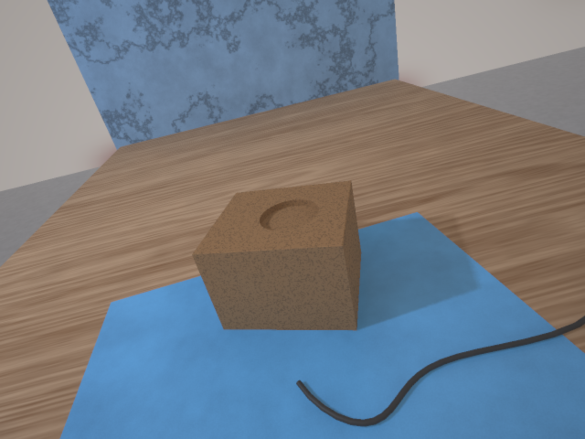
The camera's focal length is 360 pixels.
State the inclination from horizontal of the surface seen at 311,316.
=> 90°
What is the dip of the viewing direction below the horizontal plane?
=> 29°
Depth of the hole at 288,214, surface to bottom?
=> 0.2 inches
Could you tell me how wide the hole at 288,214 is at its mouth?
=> 1.9 inches
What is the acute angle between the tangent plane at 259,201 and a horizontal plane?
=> 0°
